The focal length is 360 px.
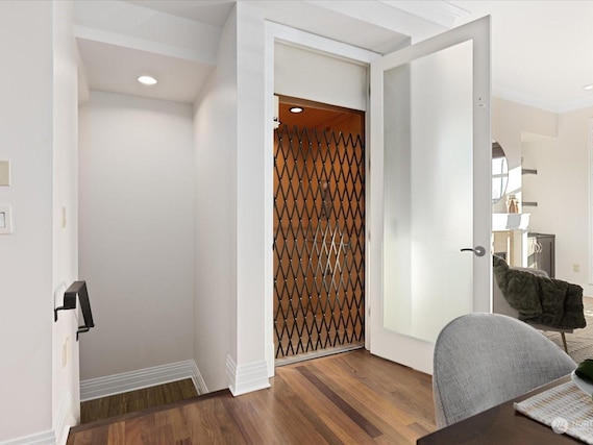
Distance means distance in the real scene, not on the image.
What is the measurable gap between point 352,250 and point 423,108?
1.22 m

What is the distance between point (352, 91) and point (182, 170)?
1651mm

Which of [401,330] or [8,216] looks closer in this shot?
[8,216]

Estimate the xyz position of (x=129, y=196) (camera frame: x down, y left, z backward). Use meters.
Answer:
(-0.22, 1.43, -3.12)

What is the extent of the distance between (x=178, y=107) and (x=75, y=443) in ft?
8.58

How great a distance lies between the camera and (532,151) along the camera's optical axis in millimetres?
5638

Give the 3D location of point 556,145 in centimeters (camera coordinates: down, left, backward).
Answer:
(-114, -385, -531)

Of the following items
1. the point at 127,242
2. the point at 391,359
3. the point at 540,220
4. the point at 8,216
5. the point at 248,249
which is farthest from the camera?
the point at 540,220

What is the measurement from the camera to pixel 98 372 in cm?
300

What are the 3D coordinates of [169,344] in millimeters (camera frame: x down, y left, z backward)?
(1098, 1144, -3264)

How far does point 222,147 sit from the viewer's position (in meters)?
2.43

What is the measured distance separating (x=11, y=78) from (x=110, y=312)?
83.2 inches

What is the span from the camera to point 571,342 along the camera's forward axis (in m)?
3.31

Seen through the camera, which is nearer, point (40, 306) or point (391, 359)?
point (40, 306)

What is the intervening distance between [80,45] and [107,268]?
170 centimetres

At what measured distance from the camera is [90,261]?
2982 mm

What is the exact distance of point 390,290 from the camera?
2698 mm

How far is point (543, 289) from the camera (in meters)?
2.77

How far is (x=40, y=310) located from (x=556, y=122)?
641 centimetres

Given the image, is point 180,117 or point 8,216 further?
point 180,117

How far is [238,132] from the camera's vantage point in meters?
2.15

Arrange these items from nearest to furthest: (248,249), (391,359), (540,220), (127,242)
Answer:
(248,249) → (391,359) → (127,242) → (540,220)

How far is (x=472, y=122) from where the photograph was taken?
7.12 feet
